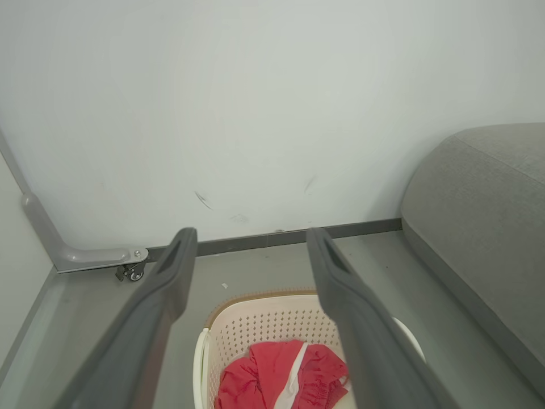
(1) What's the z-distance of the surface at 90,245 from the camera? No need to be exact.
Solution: Approx. 0.64 meters.
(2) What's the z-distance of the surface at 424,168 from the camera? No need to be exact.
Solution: Approx. 0.64 meters.
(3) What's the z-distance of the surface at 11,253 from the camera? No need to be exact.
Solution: Approx. 0.46 meters.
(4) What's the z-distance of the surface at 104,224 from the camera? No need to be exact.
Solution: Approx. 0.62 meters.
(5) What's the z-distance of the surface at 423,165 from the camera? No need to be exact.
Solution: Approx. 0.65 meters.
